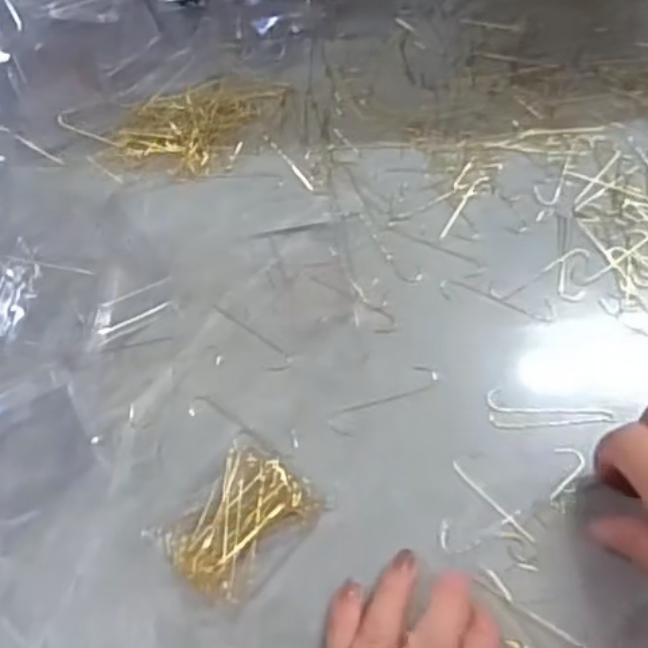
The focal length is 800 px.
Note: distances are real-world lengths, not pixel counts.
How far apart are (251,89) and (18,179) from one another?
177mm

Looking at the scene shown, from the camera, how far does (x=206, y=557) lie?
39.4 cm

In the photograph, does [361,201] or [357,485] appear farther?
[361,201]

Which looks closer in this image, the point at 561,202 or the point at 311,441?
the point at 311,441

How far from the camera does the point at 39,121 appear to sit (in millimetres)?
529

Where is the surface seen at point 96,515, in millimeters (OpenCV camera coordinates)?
(-117, 97, 412)

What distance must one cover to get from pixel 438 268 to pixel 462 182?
0.228ft

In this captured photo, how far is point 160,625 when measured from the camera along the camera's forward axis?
1.274 ft

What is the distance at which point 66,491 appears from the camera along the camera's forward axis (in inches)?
16.45

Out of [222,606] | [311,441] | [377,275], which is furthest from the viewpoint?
[377,275]

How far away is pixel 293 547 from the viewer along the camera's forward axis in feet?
1.319

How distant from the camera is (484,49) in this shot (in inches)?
22.93

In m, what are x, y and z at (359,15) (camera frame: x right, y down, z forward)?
(0.028, -0.243, 0.608)

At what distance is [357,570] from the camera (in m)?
0.393

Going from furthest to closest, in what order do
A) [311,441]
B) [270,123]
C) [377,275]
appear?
1. [270,123]
2. [377,275]
3. [311,441]

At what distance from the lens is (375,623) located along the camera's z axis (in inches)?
14.67

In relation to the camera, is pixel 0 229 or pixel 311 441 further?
pixel 0 229

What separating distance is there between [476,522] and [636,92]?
33.2 centimetres

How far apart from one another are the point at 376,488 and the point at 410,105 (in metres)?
0.275

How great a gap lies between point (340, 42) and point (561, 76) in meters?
0.161

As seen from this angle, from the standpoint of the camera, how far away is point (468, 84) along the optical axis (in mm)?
564

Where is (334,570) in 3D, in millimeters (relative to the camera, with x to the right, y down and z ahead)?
(4, 114, 395)

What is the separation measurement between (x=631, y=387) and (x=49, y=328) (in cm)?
32.4
